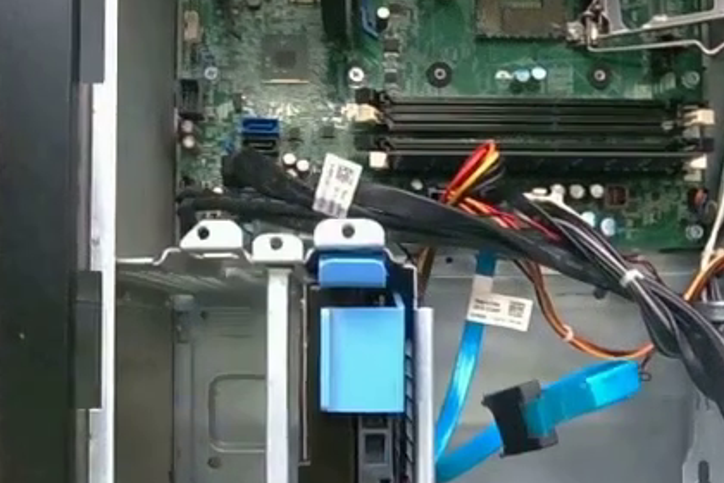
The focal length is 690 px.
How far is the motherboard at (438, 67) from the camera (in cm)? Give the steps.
Actual span ≈ 24.6 cm
Edges: (178, 67), (704, 67)
Span in the image = 704 - 178 = 526 px
Depth = focal length · actual span / span in the image = 690 · 24.6 / 526 = 32.3 cm
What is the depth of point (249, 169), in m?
0.26
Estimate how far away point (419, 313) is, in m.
0.18
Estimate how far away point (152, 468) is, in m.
0.27
